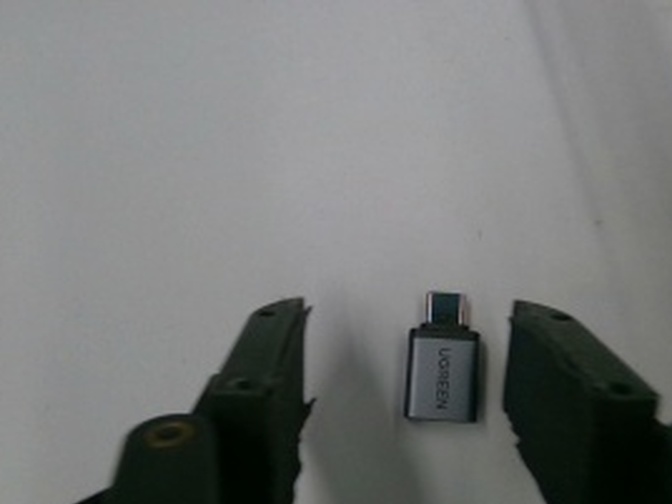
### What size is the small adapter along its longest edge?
2.6 cm

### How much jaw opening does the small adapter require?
1.4 cm

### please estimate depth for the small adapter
11.1 cm

